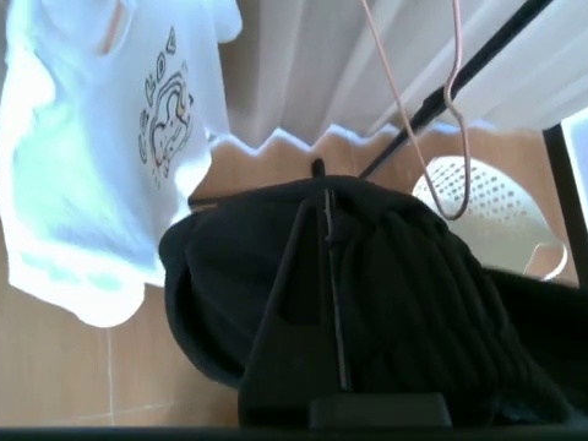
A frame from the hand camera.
What's the camera's distance to the surface at (154, 319), in cm? Round it. Just the number.
124
Which is the far one, the surface at (114, 56) or the surface at (569, 256)?
surface at (569, 256)
Are the camera and the surface at (517, 50) separated by more than 200 cm?
no
How far is the surface at (361, 25) from me, looking through this camera, in cm? Round it. Just the number.
81
Find the depth of the surface at (179, 58). Use cm. Round it. Just the number.
54
How far is the surface at (350, 77) from me, looking through this camera, in cm? Round it. Just the number.
104
